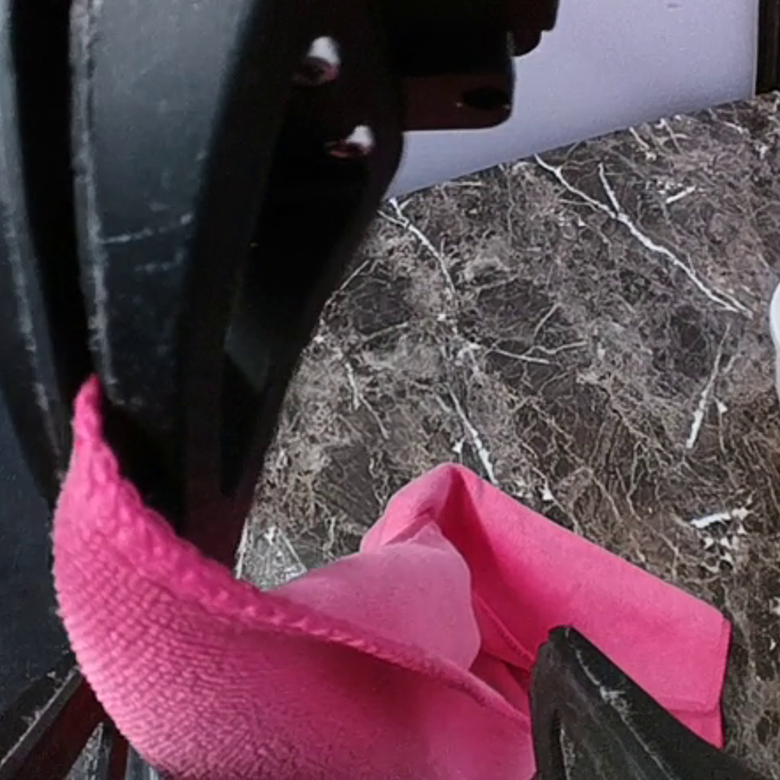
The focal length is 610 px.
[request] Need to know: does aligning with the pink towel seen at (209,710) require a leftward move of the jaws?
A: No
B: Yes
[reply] B
